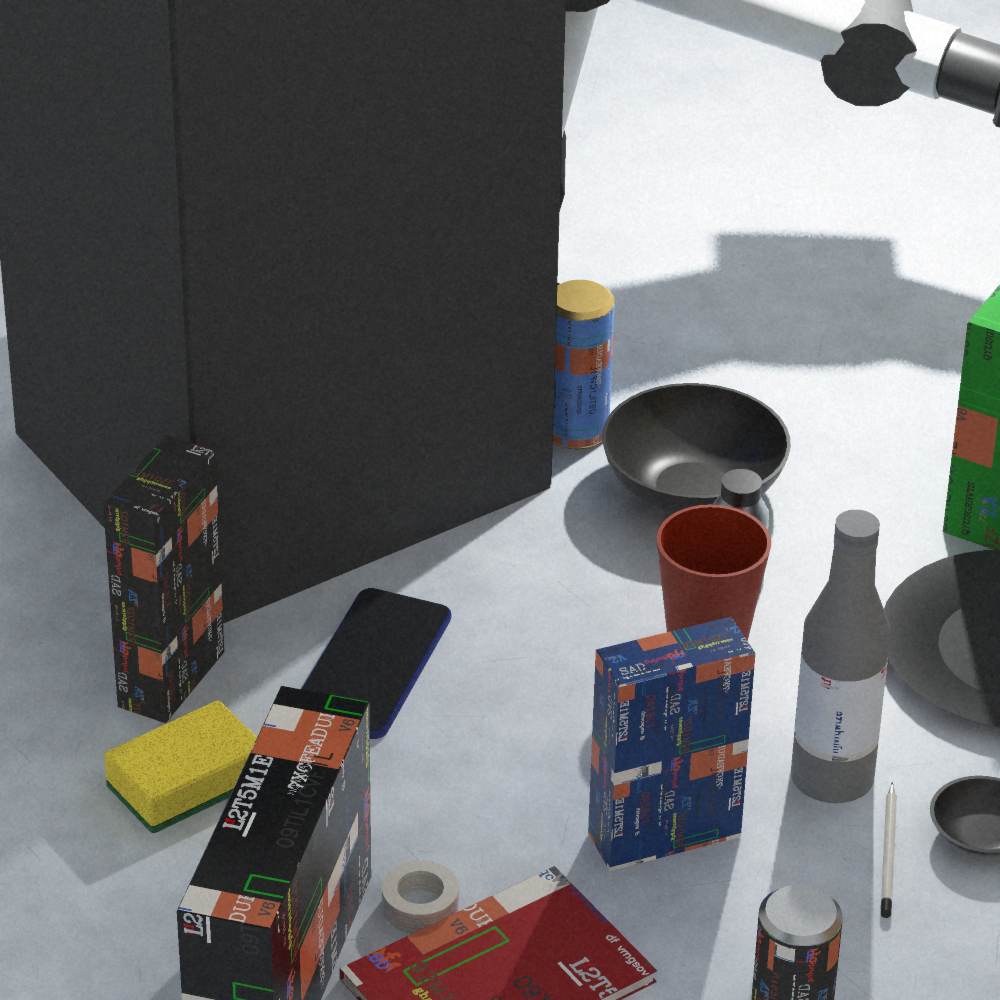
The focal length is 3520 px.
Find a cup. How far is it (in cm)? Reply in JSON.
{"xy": [711, 565], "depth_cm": 262.5}
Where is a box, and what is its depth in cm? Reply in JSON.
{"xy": [670, 742], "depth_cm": 238.2}
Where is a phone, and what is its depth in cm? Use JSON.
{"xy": [380, 653], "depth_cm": 260.2}
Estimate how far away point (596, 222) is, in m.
3.067
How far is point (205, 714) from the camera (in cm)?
251.0
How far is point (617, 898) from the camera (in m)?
2.418
